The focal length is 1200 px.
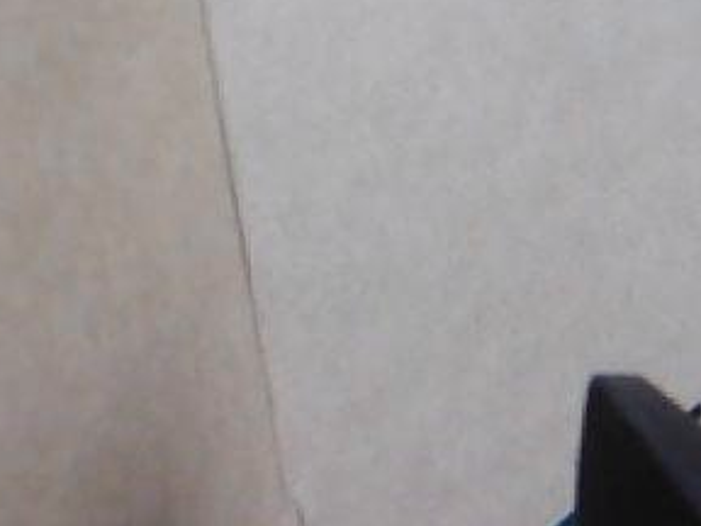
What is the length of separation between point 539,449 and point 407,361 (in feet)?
0.137

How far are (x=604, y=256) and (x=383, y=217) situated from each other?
0.062m

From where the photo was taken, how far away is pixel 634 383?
0.381ft

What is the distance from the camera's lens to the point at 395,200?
188 millimetres

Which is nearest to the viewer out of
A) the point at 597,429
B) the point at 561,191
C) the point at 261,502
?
the point at 597,429

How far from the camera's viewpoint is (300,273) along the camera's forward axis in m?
0.176

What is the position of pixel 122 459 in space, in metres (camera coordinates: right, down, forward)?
(-0.021, 0.018, 0.114)

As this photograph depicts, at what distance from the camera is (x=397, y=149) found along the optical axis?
0.186m

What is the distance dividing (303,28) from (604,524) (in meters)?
0.085

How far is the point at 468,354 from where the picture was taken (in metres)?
0.206

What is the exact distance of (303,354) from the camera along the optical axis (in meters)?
0.178

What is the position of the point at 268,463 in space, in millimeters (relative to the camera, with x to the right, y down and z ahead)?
(-11, 28, 171)

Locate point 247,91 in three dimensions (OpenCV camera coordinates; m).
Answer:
(-0.014, -0.024, 0.163)

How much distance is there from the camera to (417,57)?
0.611ft

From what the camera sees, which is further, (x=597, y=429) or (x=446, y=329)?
(x=446, y=329)

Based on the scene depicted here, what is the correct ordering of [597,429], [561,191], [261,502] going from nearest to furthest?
1. [597,429]
2. [261,502]
3. [561,191]

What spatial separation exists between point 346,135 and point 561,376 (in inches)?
2.88

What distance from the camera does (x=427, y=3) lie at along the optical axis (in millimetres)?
186

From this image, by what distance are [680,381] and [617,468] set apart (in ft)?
0.515

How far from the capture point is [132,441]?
0.117m

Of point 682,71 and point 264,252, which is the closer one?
point 264,252

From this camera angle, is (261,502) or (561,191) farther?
(561,191)

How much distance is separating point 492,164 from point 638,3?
5.1 centimetres
